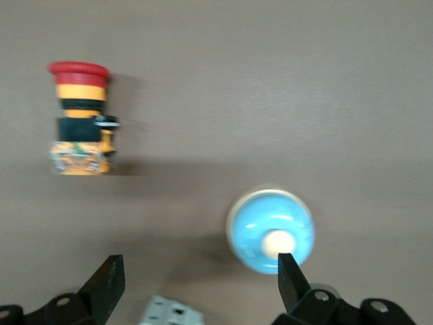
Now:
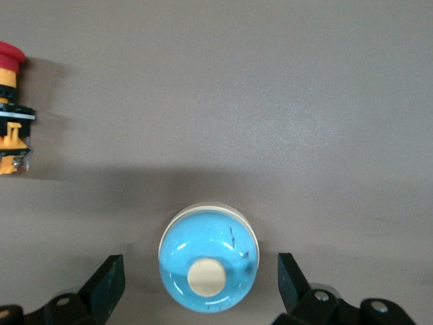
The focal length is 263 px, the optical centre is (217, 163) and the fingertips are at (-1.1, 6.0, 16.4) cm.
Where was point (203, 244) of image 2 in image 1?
[270, 220]
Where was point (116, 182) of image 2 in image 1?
[186, 174]
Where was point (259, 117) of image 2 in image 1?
[304, 113]
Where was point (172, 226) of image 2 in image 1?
[241, 208]
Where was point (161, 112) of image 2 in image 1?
[221, 113]
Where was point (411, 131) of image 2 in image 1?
out of view
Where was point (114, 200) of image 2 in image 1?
[187, 189]
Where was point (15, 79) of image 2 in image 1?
[104, 93]
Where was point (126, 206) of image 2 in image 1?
[196, 193]
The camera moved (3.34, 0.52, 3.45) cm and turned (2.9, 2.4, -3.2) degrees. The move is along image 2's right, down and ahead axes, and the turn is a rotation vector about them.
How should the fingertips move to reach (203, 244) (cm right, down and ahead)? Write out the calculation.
In image 1: (270, 220)
Lens distortion: small
Without the rotation = (270, 220) rotated by (-2.9, -2.4, 3.2) degrees = (256, 236)
Parallax in x = 256 - 203 = 53 px
Pixels from centre = 256 - 217 = 39 px
Depth = (focal length * move right - pixels from centre * move ahead) / parallax = (263 * 3.34 - 39 * 3.45) / 53 = (878.42 - 134.55) / 53 = 743.87 / 53 = 14.0 cm
Right of the camera = (x - centre x) * depth / focal length = (203 - 217) * 14.0 / 263 = -0.7 cm
Down from the camera = (y - centre y) * depth / focal length = (244 - 163) * 14.0 / 263 = 4.3 cm
Offset = (right, down, depth) - fingertips = (-0.7, 4.3, 14.0) - (-1.1, 6.0, 16.4) = (0.4, -1.7, -2.4) cm
Between the fingers? no
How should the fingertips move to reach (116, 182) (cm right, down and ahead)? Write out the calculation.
In image 1: (186, 174)
Lens distortion: small
Without the rotation = (186, 174) rotated by (-2.9, -2.4, 3.2) degrees = (174, 185)
Parallax in x = 174 - 116 = 58 px
Pixels from centre = 174 - 217 = -43 px
Depth = (focal length * move right - pixels from centre * move ahead) / parallax = (263 * 3.34 - (-43) * 3.45) / 58 = (878.42 - (-148.35)) / 58 = 1026.77 / 58 = 17.7 cm
Right of the camera = (x - centre x) * depth / focal length = (116 - 217) * 17.7 / 263 = -6.8 cm
Down from the camera = (y - centre y) * depth / focal length = (182 - 163) * 17.7 / 263 = 1.3 cm
Offset = (right, down, depth) - fingertips = (-6.8, 1.3, 17.7) - (-1.1, 6.0, 16.4) = (-5.7, -4.7, 1.3) cm
Between the fingers? no
